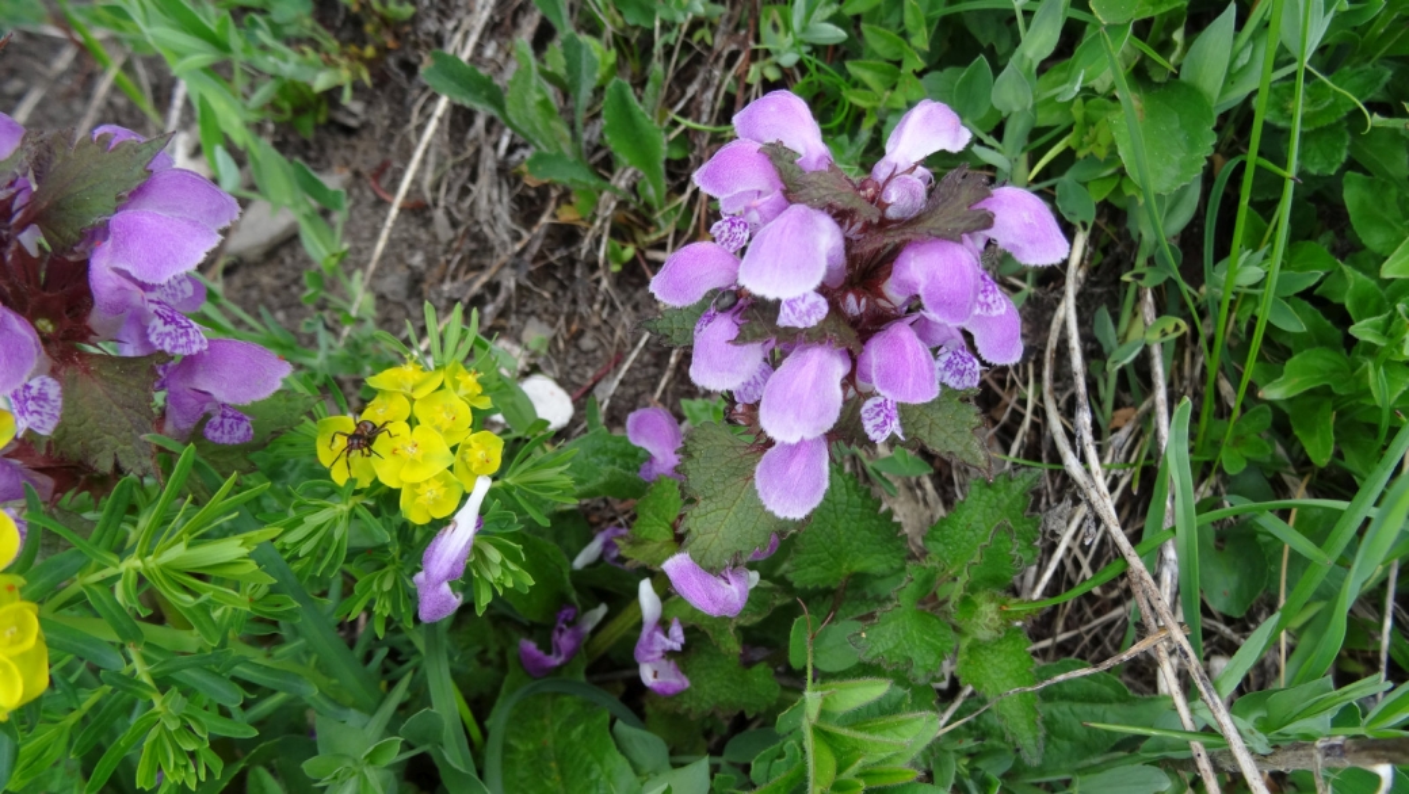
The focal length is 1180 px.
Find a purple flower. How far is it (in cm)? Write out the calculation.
Pixel: (449, 558)
Endpoints: (423, 622), (482, 477)
Apparent span = sqrt((482 - 423)^2 + (622 - 477)^2) = 157 px
Physical span: about 2.5 cm
Depth = focal length * physical span / apparent span = 1180 * 2.5 / 157 = 18.8 cm
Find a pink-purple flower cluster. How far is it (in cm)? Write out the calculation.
Pixel: (846, 285)
Endpoints: (736, 412), (968, 133)
Apparent span = sqrt((968 - 736)^2 + (412 - 133)^2) = 363 px
Physical span: about 5.5 cm
Depth = focal length * physical span / apparent span = 1180 * 5.5 / 363 = 17.9 cm
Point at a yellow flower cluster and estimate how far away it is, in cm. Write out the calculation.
Pixel: (415, 439)
Endpoints: (319, 451), (501, 439)
Apparent span = sqrt((501 - 319)^2 + (451 - 439)^2) = 182 px
Physical span: about 2.9 cm
Depth = focal length * physical span / apparent span = 1180 * 2.9 / 182 = 18.8 cm
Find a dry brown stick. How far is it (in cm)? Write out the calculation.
Pixel: (1072, 675)
Endpoints: (938, 733), (1176, 632)
Apparent span = sqrt((1176 - 938)^2 + (733 - 632)^2) = 259 px
Physical span: about 4.5 cm
Depth = focal length * physical span / apparent span = 1180 * 4.5 / 259 = 20.5 cm
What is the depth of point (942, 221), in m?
0.167
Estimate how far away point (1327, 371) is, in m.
0.241
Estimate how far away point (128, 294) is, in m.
0.173
